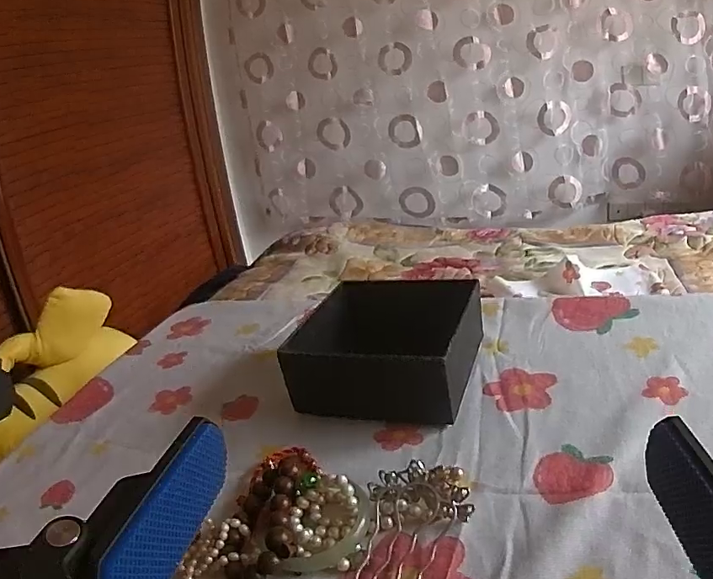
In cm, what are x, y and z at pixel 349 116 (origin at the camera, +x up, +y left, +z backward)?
(75.3, 4.3, -218.9)

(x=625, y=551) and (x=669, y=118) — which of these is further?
(x=669, y=118)

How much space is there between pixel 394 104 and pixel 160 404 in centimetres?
192.0

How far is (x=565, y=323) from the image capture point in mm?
437

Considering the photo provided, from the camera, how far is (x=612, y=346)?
15.27 inches

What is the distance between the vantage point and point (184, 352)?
528 millimetres

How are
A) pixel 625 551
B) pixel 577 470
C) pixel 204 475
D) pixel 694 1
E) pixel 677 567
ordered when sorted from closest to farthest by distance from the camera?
pixel 204 475, pixel 677 567, pixel 625 551, pixel 577 470, pixel 694 1

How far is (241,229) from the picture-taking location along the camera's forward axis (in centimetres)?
257.3

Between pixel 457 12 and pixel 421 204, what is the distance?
85.7 centimetres

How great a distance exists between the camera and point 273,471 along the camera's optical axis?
319mm

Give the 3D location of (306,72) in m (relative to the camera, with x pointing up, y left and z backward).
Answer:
(0.954, 0.243, -2.162)

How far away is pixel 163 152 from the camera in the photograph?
1.28 metres

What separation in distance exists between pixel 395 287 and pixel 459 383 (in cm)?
12.2

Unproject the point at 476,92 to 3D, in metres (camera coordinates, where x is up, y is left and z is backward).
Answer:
(0.810, -0.478, -1.986)

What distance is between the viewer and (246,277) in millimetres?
1400

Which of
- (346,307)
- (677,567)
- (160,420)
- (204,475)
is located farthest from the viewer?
(346,307)

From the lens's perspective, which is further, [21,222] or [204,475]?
[21,222]

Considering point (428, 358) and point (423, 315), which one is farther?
point (423, 315)

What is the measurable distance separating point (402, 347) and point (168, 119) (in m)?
1.12

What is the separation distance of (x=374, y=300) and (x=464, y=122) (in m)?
1.79

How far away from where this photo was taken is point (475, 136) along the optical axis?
2.07 m

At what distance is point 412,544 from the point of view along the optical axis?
0.26m

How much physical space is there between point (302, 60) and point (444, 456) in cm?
215.9
